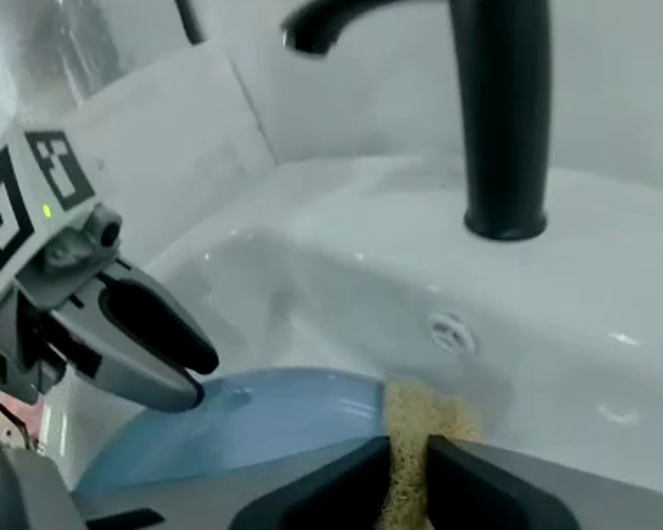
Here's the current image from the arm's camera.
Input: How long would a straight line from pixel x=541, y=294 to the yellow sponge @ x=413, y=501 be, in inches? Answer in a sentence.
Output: I'd say 4.0 inches.
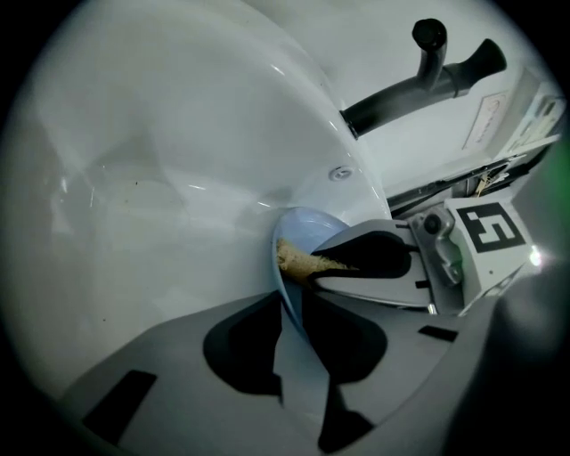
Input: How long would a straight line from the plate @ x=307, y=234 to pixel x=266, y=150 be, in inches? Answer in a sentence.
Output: I'd say 4.4 inches.
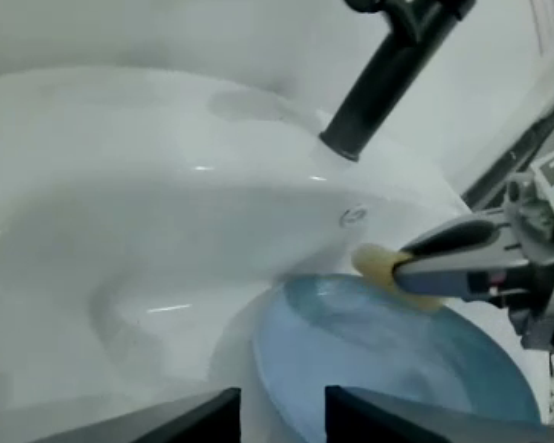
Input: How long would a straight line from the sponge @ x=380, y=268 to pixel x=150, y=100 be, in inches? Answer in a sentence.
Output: I'd say 8.7 inches.
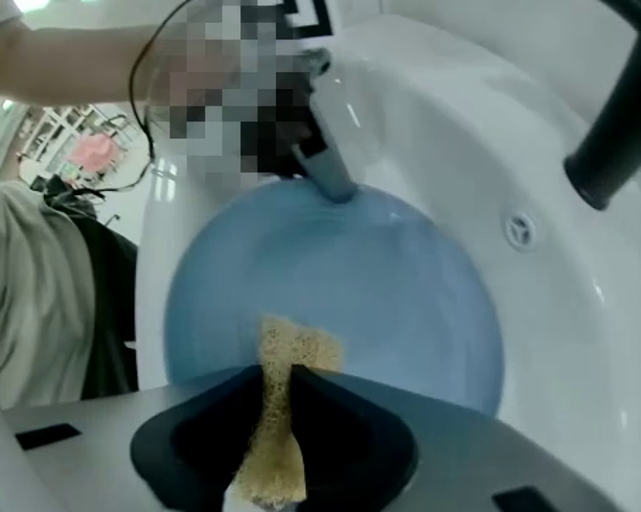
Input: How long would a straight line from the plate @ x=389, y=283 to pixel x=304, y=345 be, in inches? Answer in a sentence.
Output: I'd say 4.1 inches.
